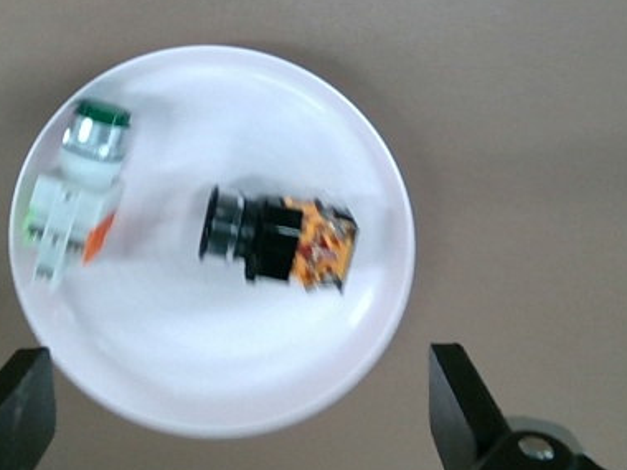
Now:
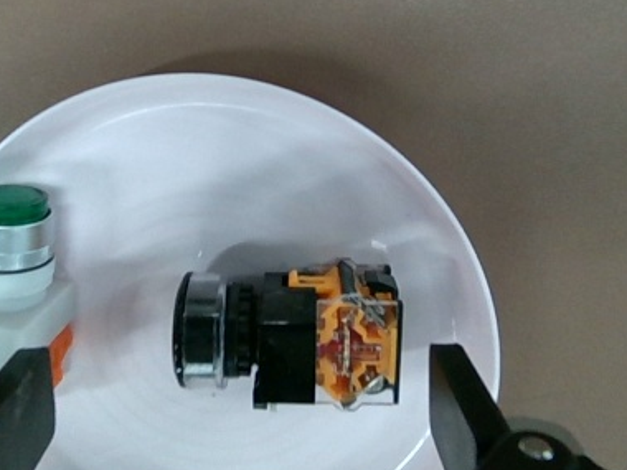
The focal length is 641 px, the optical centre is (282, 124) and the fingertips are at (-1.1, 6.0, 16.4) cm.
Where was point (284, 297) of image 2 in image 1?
[282, 211]
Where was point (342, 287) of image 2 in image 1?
[319, 213]
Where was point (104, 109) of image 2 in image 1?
[178, 63]
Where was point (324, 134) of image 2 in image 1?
[326, 111]
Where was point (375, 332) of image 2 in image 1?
[337, 243]
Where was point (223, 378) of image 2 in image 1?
[232, 258]
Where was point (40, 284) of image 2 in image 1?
[114, 172]
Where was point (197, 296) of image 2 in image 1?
[223, 200]
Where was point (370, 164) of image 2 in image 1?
[351, 137]
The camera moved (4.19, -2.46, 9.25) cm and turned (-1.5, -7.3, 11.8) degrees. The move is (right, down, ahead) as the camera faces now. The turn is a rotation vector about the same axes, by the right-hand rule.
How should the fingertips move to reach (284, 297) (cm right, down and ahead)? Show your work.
Same point in image 1: (282, 211)
Lens distortion: small
Without the rotation = (282, 211) rotated by (1.5, 7.3, -11.8) degrees = (380, 185)
Disparity in y = 185 − 297 = -112 px
Pixels from centre = 185 − 124 = 61 px
Depth = (focal length × move down − pixels from centre × move ahead) / disparity = (641 × (-2.46) − 61 × 9.25) / (-112) = (-1576.86 − 564.25) / (-112) = -2141.11 / (-112) = 19.1 cm
Right of the camera = (x − centre x) × depth / focal length = (284 − 282) × 19.1 / 641 = 0.1 cm
Down from the camera = (y − centre y) × depth / focal length = (297 − 124) × 19.1 / 641 = 5.2 cm
From the fingertips = (right, down, depth) − fingertips = (0.1, 5.2, 19.1) − (-1.1, 6.0, 16.4) = (1.2, -0.8, 2.7) cm
Between the fingers? no
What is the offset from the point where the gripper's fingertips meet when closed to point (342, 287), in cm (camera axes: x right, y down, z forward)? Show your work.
Same point in image 1: (319, 213)
Lens distortion: small
Without the rotation = (319, 213) rotated by (1.5, 7.3, -11.8) degrees = (417, 179)
Disparity in y = 179 − 287 = -108 px
Pixels from centre = 179 − 124 = 55 px
Depth = (focal length × move down − pixels from centre × move ahead) / disparity = (641 × (-2.46) − 55 × 9.25) / (-108) = (-1576.86 − 508.75) / (-108) = -2085.61 / (-108) = 19.3 cm
Right of the camera = (x − centre x) × depth / focal length = (342 − 282) × 19.3 / 641 = 1.8 cm
Down from the camera = (y − centre y) × depth / focal length = (287 − 124) × 19.3 / 641 = 4.9 cm
From the fingertips = (right, down, depth) − fingertips = (1.8, 4.9, 19.3) − (-1.1, 6.0, 16.4) = (2.9, -1.1, 2.9) cm
Between the fingers? no
